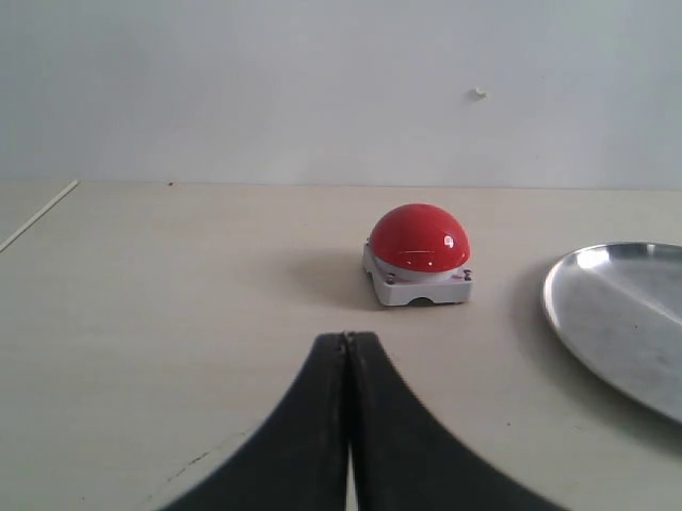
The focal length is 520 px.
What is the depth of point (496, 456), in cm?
33.4
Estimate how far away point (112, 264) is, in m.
0.527
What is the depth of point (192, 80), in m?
0.639
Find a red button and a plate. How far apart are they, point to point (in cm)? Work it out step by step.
Red button: at (418, 236), depth: about 45.6 cm
Plate: at (612, 295), depth: about 48.4 cm
Gap across the image: about 18.9 cm
Depth gap = 48.4 - 45.6 = 2.8 cm
Total distance = sqrt(gap across the image^2 + depth gap^2) = sqrt(18.9^2 + 2.8^2) = 19.1 cm
